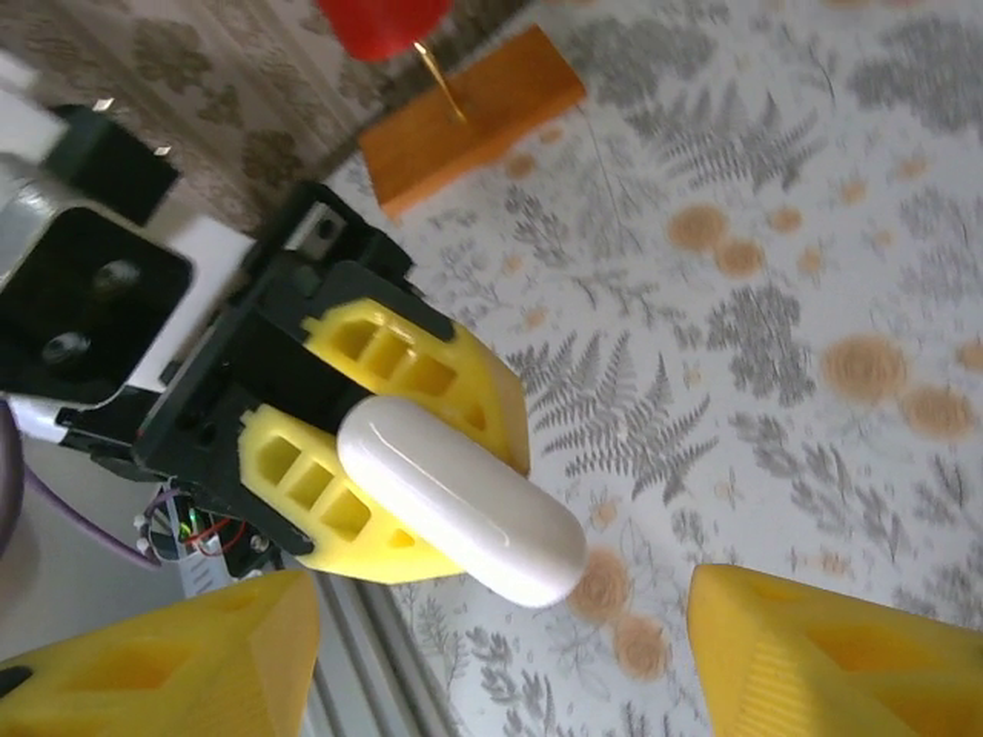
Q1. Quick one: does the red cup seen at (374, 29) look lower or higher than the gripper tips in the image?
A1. higher

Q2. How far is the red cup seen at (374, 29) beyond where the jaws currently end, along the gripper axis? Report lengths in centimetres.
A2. 34.4 centimetres

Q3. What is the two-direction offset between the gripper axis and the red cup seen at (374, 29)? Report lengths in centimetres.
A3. 7.2 centimetres left, 10.5 centimetres up

